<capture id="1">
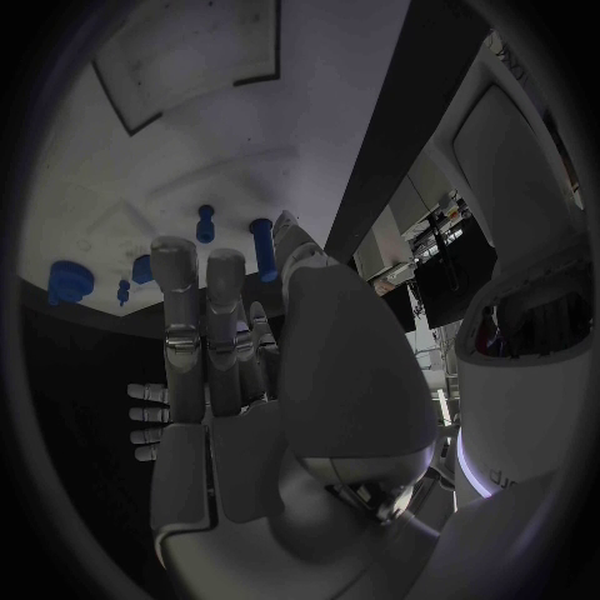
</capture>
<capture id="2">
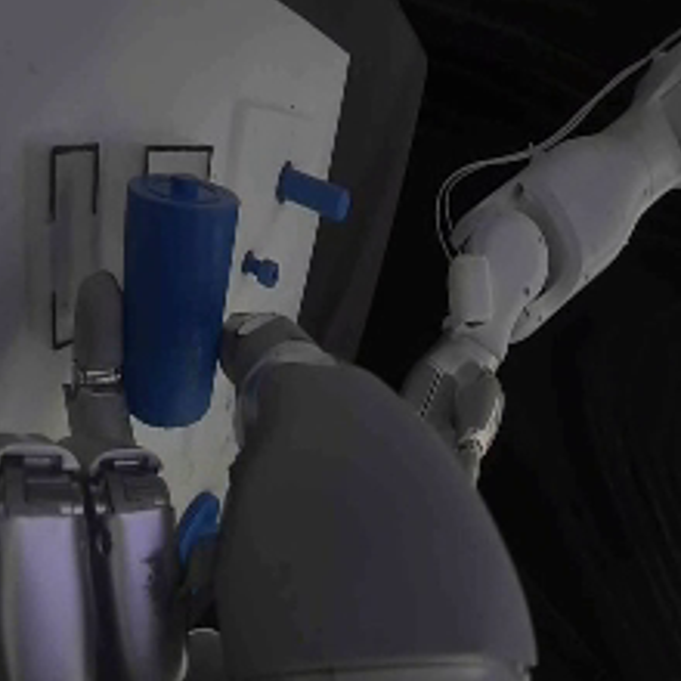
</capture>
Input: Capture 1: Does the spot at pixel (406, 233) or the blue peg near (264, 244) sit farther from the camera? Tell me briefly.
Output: Farther: the spot at pixel (406, 233)
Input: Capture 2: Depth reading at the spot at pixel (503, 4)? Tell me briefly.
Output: The spot at pixel (503, 4) sits about 120.4 cm away.
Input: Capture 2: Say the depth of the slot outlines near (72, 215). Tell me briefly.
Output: 11.3 cm or so.
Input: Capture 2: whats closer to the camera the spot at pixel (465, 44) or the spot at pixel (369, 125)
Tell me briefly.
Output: Looks like the spot at pixel (369, 125).
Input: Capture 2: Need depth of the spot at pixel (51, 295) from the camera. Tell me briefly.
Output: The depth is 11.4 cm.
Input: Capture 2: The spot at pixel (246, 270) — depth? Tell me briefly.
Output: I'd estimate 24.7 cm.
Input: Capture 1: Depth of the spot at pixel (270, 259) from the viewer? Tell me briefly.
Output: I'd estimate 13.1 cm.
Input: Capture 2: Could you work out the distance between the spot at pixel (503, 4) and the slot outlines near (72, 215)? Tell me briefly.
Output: approx 150.8 cm
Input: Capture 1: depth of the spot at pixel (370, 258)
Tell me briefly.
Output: That's 138.7 cm.
